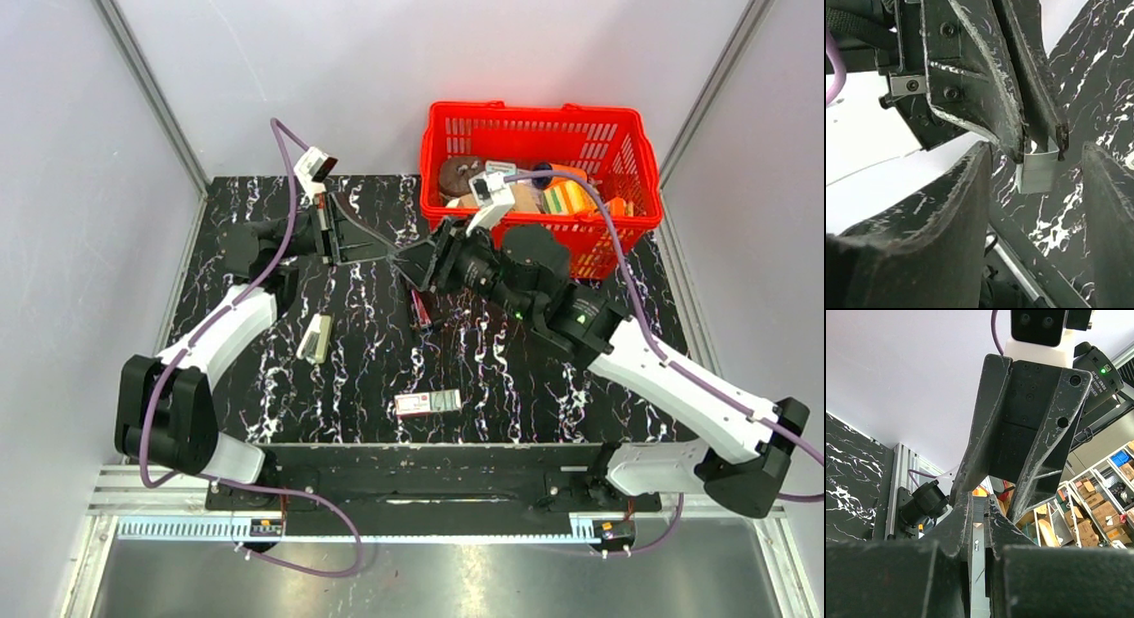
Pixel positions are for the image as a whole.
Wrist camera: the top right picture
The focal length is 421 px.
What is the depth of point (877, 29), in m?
0.25
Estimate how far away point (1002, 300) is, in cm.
55.0
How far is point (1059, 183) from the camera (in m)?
0.64
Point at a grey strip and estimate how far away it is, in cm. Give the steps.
Location: (1039, 173)
Edge pixels: (1017, 163), (1056, 168)
Size in the image = √((1056 - 1017)² + (168 - 163)²) = 39 px
Physical size ≈ 1.4 cm
Depth = focal length · physical size / size in the image = 421 · 1.4 / 39 = 15.1 cm
